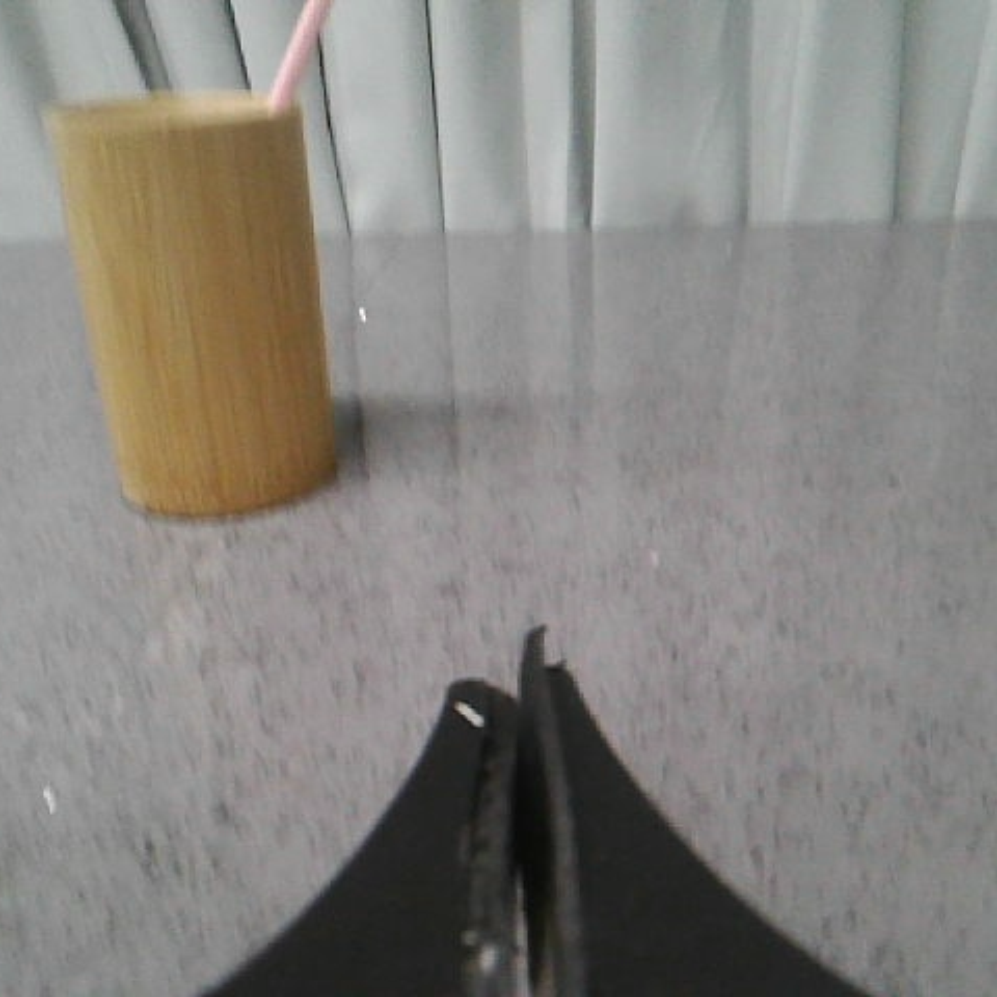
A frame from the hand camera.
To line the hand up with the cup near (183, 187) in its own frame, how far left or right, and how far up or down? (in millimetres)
99 millimetres to the left, 43 millimetres up
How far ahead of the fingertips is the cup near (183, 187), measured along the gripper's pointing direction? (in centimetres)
22.5 centimetres
